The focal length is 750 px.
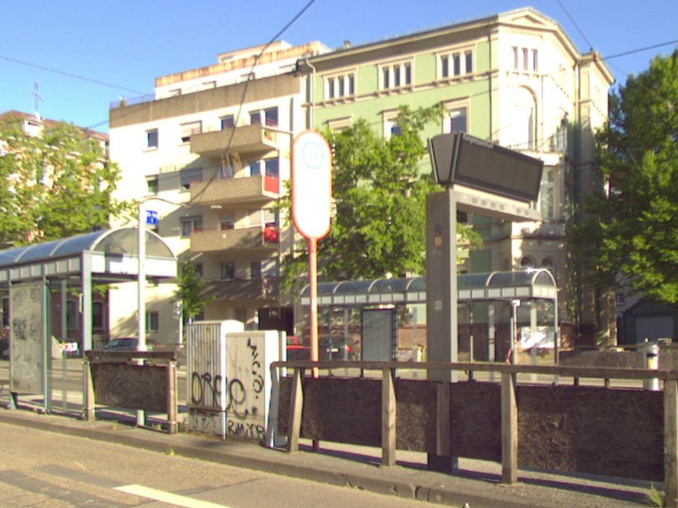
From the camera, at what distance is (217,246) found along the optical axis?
42.4 metres

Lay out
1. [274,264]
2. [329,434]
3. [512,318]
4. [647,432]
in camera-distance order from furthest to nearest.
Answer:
[274,264]
[512,318]
[329,434]
[647,432]

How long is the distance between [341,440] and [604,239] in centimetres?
2546

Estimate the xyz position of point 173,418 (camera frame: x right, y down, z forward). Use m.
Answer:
(-2.14, 2.08, 9.68)

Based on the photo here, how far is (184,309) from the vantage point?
129 ft

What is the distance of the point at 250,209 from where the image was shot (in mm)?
43239

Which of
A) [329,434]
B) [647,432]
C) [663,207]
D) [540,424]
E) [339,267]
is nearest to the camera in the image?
[647,432]

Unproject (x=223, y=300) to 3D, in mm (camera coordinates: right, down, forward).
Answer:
(-6334, 2568, 41738)

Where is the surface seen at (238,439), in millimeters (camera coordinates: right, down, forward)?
(-1213, 2187, 8993)

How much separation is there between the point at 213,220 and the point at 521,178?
37769mm

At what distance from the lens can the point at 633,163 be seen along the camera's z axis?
3244 centimetres

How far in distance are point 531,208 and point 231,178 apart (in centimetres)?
3559

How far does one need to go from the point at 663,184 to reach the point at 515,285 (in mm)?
13253

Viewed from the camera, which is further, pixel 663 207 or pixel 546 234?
pixel 546 234

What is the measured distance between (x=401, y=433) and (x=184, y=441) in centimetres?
331

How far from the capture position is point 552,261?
3450 cm

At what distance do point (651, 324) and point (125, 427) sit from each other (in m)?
45.1

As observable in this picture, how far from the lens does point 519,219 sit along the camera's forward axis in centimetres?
825

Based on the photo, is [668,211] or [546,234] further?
[546,234]

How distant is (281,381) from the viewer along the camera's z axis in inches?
344

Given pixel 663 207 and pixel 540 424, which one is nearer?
pixel 540 424

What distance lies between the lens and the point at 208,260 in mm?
44577

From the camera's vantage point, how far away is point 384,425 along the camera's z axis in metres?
7.24
